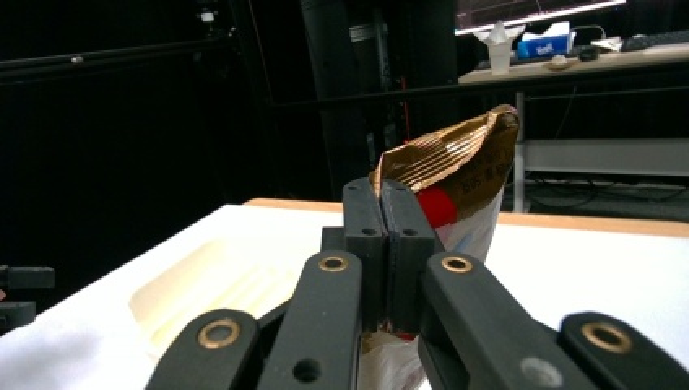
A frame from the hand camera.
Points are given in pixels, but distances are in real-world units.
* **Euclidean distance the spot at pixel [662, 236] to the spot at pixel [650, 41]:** 97 centimeters
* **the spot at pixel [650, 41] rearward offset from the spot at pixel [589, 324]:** 99 centimeters
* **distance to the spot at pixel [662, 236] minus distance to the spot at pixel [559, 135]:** -117 centimeters
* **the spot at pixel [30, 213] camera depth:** 103 centimeters
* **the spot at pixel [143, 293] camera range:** 35 centimeters
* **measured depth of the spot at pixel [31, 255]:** 103 centimeters
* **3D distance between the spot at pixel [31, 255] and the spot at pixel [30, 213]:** 13 centimeters
